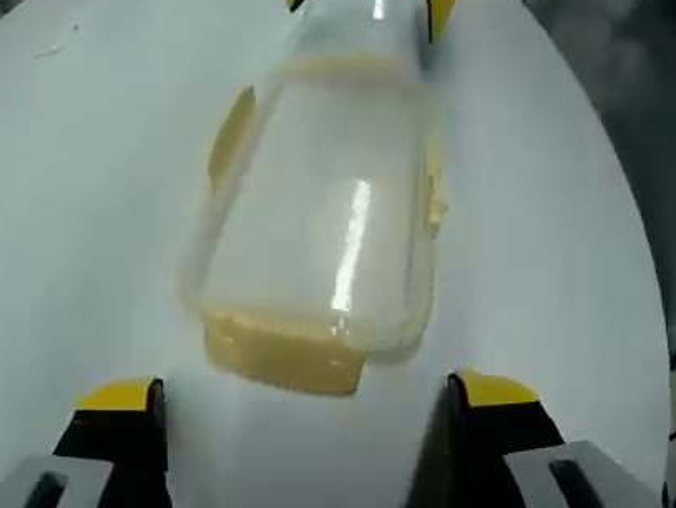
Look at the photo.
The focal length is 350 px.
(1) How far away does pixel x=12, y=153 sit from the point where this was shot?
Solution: The camera is 187 mm from pixel x=12, y=153.
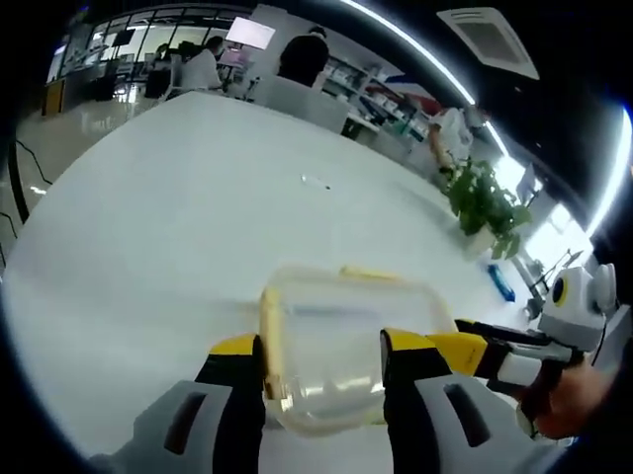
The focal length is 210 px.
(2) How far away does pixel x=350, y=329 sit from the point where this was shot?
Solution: The camera is 196 mm from pixel x=350, y=329.
